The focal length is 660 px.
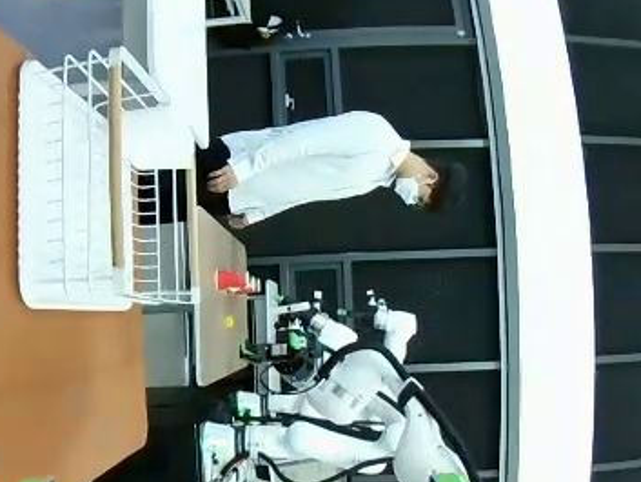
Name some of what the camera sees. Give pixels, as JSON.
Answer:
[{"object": "white wire dish rack", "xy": [69, 191]}]

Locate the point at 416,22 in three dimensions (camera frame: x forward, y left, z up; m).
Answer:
(5.287, -0.827, 1.815)

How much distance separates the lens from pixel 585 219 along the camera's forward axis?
4.542 metres

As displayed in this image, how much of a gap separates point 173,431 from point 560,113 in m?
3.797

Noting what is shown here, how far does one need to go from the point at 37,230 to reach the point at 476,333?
4556 mm

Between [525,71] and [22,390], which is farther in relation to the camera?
[525,71]

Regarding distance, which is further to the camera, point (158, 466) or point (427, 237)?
point (427, 237)

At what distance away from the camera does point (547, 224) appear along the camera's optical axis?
457.3 cm

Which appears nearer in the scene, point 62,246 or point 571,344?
point 62,246

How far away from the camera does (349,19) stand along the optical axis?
17.531 feet

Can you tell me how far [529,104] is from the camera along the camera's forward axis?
467.7cm

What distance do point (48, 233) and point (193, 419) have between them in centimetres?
135.2

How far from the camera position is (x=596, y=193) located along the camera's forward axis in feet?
15.044

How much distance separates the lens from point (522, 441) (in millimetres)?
4405

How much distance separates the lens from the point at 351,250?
5.130 meters

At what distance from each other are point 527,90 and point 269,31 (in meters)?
2.146

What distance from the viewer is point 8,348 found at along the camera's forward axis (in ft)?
2.209

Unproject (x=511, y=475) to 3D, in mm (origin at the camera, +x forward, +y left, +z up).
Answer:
(4518, -1442, -1677)
